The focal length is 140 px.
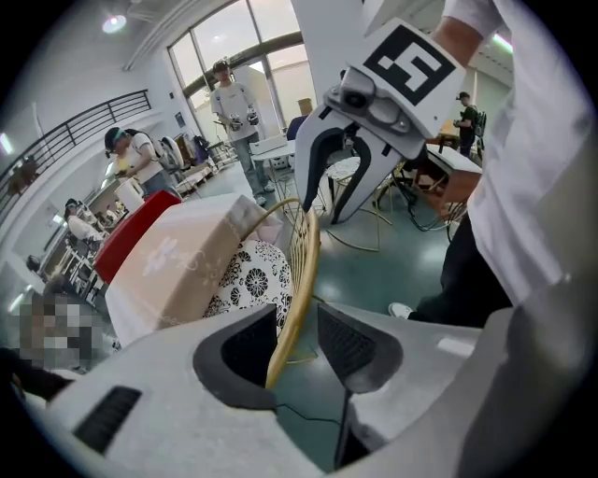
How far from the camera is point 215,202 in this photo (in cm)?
50.2

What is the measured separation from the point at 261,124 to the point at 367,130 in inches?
119.86

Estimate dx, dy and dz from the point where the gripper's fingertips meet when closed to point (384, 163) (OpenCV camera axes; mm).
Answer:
(73, -122, 3)

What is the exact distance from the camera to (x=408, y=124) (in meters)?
0.083

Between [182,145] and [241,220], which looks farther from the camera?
[182,145]

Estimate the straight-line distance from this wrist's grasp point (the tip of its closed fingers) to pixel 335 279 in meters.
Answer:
0.856

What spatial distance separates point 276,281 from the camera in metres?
0.415

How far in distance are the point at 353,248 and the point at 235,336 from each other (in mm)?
1054

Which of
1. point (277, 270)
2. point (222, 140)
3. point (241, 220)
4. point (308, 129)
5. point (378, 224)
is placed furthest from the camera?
point (222, 140)

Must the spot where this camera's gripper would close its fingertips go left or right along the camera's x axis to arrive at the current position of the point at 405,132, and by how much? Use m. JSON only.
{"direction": "right", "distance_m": 0.084}

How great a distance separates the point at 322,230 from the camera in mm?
1221

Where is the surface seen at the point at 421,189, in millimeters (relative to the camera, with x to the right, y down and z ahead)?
(1449, -557, 1308)

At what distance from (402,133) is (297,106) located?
3.987 m

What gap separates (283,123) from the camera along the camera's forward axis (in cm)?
305.0

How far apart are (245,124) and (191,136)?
372.2cm

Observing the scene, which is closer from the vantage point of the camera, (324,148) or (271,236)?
(324,148)

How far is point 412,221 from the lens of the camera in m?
1.047

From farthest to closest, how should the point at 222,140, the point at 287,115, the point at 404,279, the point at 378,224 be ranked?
the point at 222,140
the point at 287,115
the point at 378,224
the point at 404,279

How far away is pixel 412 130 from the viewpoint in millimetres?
88

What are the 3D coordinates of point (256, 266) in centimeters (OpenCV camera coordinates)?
(-14.8, 10.7, 47.4)

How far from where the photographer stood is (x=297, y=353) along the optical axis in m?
0.652

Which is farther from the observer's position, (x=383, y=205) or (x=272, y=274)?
(x=383, y=205)

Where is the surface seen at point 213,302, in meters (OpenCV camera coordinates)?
(-0.302, 0.237, 0.426)

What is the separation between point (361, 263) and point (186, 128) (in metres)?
5.395

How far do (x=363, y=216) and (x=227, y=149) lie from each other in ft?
14.446

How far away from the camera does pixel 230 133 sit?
3.773 ft

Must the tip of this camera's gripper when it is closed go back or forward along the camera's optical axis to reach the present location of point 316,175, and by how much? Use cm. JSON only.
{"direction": "forward", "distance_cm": 2.8}
